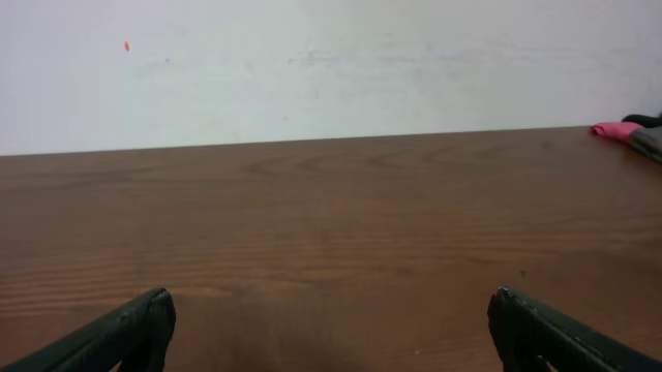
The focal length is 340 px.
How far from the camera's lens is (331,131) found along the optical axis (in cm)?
62.1

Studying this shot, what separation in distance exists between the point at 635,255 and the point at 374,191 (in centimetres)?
30.2

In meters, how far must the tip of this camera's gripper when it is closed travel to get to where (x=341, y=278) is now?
0.243

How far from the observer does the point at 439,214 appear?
0.426 m

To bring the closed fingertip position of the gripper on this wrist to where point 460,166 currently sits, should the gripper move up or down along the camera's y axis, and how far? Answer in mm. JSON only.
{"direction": "up", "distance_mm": 65}

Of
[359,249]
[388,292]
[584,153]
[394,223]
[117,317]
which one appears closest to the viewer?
[117,317]

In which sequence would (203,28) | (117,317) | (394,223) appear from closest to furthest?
1. (117,317)
2. (394,223)
3. (203,28)

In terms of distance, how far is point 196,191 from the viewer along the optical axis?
0.463 m

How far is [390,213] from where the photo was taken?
0.427 metres

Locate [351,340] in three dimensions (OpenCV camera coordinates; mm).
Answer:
(14, 125, 272)

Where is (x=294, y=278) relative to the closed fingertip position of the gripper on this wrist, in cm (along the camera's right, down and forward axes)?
(-3.8, 5.7, 23.5)

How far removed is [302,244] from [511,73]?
52.1 cm

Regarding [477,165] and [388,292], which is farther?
[477,165]

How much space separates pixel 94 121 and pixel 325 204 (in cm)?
41.6

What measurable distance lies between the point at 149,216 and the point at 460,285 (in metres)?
0.366

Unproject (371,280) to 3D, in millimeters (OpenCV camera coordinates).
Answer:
(37, 92, 329)

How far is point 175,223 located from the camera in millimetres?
400

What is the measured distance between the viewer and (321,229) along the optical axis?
395 mm

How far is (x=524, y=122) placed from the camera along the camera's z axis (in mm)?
681

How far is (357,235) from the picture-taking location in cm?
38.9

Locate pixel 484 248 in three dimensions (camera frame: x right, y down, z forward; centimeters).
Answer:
(16.7, 6.9, 37.1)

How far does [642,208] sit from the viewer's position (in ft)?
1.466

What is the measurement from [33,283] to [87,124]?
0.323 meters

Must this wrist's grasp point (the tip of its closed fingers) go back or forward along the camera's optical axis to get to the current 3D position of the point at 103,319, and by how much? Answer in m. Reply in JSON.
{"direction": "back", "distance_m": 0.024}

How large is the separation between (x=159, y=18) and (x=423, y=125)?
47.5 centimetres

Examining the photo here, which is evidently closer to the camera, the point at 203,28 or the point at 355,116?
the point at 203,28

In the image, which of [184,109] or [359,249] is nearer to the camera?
[359,249]
